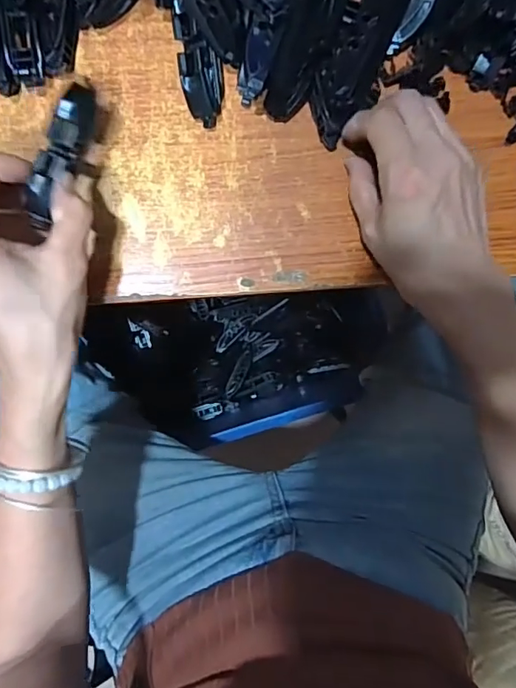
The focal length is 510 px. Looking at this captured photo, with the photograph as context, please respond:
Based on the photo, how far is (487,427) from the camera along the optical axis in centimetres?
32.1

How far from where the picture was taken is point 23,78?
29.1 centimetres

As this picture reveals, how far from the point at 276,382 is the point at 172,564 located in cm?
35.1

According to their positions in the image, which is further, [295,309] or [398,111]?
[295,309]

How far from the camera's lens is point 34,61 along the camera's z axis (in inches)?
11.35

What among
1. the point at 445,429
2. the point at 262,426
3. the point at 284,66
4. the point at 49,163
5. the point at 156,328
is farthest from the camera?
the point at 156,328

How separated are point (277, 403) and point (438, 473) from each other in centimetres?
31.2

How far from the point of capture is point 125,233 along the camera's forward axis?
0.316 meters

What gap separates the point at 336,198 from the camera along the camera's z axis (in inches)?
12.74

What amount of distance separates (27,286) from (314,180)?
18.3 centimetres

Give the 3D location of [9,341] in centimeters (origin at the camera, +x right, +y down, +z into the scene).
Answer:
(-12.5, -0.1, 25.6)

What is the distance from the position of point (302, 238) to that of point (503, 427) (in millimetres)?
168

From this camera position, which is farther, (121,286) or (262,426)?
(262,426)

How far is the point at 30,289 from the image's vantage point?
0.249 metres

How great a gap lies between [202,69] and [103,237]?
0.113 meters

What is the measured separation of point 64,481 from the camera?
11.79 inches

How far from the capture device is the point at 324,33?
11.29 inches

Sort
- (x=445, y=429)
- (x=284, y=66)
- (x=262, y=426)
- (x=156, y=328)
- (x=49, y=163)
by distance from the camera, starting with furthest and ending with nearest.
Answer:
(x=156, y=328) → (x=262, y=426) → (x=445, y=429) → (x=284, y=66) → (x=49, y=163)

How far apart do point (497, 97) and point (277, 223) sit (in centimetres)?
16.3

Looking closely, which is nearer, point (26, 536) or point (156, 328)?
point (26, 536)

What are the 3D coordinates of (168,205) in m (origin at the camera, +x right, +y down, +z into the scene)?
(-0.056, -0.087, 0.317)

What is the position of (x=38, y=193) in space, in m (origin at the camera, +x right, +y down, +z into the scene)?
(-0.117, -0.080, 0.270)

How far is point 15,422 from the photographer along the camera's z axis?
0.913 ft
